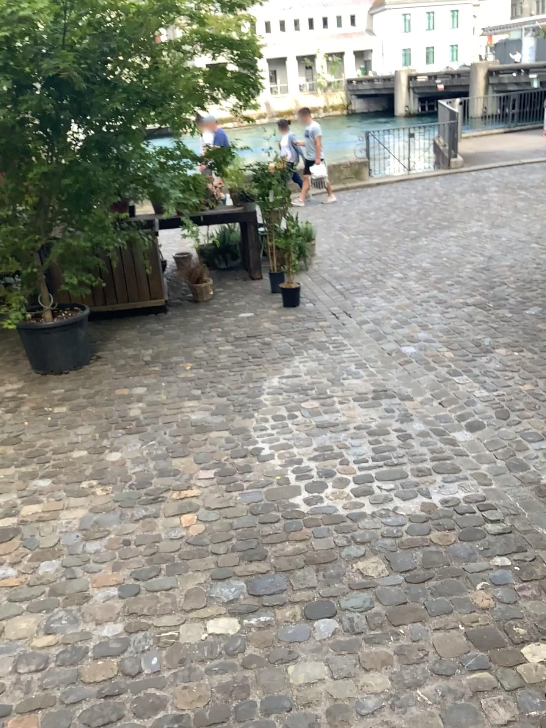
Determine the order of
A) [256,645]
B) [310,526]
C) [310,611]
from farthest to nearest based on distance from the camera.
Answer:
[310,526]
[310,611]
[256,645]

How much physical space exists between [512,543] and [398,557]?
449mm

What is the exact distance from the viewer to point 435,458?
297 centimetres

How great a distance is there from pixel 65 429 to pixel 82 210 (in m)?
1.55

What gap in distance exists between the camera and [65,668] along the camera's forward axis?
1.90 meters

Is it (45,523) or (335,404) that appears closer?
(45,523)

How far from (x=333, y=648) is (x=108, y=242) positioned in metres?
3.08

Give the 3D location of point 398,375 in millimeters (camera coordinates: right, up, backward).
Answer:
(823, -126, -3961)

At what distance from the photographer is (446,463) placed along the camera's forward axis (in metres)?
2.91

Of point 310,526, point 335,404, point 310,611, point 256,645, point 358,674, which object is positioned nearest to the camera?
point 358,674

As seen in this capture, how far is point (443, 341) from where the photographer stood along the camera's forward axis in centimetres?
446

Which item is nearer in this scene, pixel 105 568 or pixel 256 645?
pixel 256 645

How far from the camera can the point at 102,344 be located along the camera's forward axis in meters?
4.99

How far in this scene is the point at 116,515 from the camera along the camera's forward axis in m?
2.69

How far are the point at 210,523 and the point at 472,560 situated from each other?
41.6 inches

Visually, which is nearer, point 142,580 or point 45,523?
point 142,580

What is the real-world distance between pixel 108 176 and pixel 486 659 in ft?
11.2

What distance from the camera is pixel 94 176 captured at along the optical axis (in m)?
3.89

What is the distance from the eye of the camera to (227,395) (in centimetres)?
387

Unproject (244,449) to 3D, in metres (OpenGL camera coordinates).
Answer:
(-0.14, -0.49, -3.19)

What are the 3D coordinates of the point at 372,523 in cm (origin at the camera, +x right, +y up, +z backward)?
(42, -69, -251)

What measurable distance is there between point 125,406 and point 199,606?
1894mm

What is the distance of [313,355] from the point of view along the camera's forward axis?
4.43 metres
